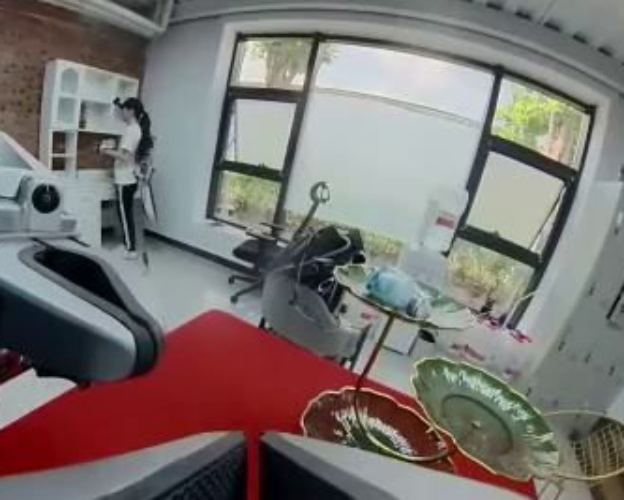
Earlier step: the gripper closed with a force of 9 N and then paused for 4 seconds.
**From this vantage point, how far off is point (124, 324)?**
Maybe 8.9 cm.

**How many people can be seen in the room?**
One person

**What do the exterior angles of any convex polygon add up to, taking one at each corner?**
They always add up to 360 degrees.

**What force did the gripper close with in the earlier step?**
9 N

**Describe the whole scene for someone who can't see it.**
A robot's view looks over a red tabletop toward a tiered stand of wavy-edged plates, with a pale blue packet on the top plate. Behind it are chairs, a water dispenser and large dark-framed windows with greenery outside. Someone with a long ponytail stands near a white shelving unit by a brick wall.

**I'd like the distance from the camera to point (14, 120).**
173.7 cm from the camera.

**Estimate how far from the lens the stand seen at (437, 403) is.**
The camera is 30.2 cm from the stand seen at (437, 403).

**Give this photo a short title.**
Tiered plates by a red table

